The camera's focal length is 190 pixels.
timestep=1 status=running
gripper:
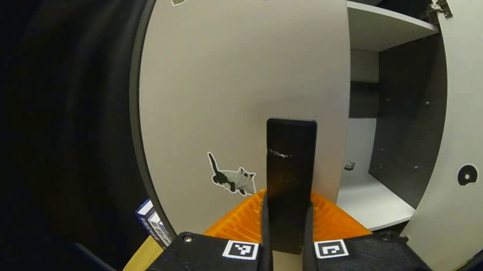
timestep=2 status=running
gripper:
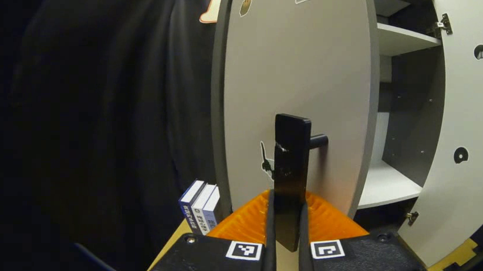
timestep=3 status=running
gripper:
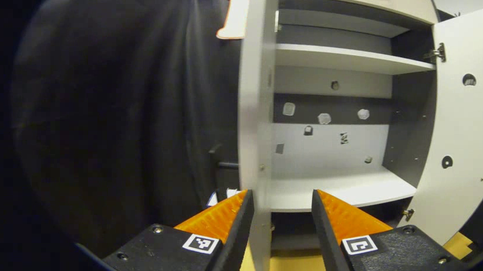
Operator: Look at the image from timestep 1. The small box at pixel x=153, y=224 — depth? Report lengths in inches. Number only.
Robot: 17.2
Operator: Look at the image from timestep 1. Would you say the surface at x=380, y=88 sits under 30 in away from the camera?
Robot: Yes
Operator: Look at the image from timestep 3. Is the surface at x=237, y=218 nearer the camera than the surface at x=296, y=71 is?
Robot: Yes
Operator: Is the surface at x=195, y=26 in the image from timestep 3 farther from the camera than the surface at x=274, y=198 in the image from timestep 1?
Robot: Yes
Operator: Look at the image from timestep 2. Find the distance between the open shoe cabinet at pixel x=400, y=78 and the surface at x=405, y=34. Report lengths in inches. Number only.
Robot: 9.4
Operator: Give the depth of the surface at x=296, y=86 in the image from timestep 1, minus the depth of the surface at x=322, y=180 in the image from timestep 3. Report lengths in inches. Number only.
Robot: -19.2
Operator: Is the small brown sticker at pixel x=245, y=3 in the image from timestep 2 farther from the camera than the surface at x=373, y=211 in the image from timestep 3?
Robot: No
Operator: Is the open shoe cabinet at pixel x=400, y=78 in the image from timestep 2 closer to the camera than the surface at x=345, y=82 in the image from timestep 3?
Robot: Yes
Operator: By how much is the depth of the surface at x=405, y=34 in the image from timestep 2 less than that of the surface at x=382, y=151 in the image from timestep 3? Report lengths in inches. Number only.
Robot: 15.5
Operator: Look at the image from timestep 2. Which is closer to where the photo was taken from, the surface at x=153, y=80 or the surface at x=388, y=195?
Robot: surface at x=388, y=195
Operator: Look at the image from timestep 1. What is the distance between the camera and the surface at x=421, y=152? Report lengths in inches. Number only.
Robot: 10.0
